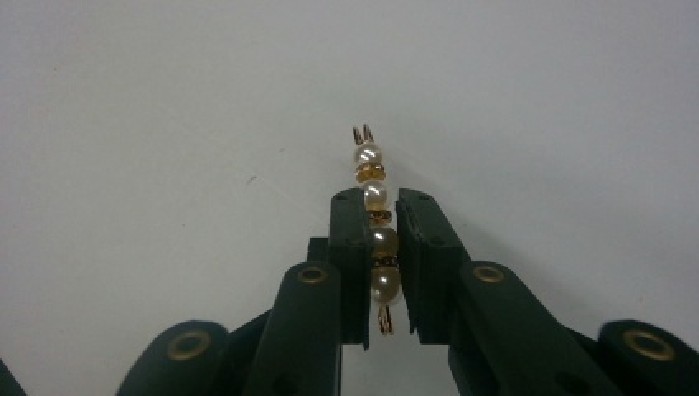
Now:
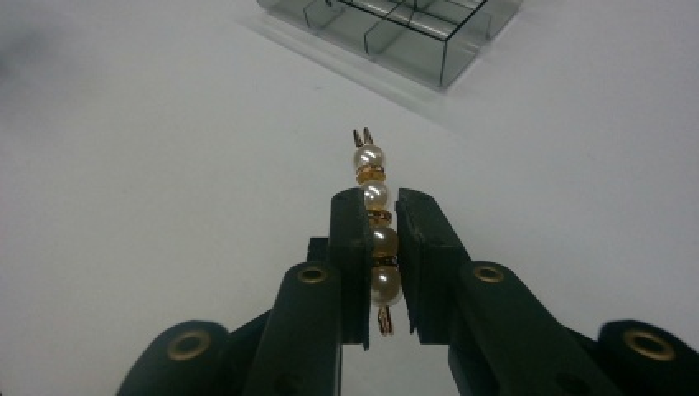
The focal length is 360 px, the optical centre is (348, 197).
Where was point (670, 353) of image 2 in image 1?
on the gripper
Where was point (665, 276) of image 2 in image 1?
[670, 77]
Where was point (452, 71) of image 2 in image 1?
out of view
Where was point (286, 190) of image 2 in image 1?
[238, 43]
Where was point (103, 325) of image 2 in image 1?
[51, 200]
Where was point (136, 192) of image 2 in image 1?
[72, 66]
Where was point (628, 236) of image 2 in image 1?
[629, 42]
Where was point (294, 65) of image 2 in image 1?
out of view
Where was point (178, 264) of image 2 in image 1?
[127, 132]
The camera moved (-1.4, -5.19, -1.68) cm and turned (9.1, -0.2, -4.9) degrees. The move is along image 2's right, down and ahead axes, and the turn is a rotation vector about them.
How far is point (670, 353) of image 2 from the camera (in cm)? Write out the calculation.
In image 1: it moves with the camera, so can't triangulate
Depth by eye ≈ 5.3 cm
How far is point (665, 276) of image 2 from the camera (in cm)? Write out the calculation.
In image 1: (670, 77)
Lens distortion: small
Without the rotation = (670, 77) rotated by (-9.1, 0.2, 4.9) degrees = (668, 164)
Parallax in y = 164 - 276 = -112 px
Pixels from centre = 164 - 197 = -33 px
Depth = (focal length · move down - pixels from centre · move ahead) / parallax = (360 · (-5.19) - (-33) · (-1.68)) / (-112) = (-1868.4 - 55.44) / (-112) = -1923.84 / (-112) = 17.2 cm
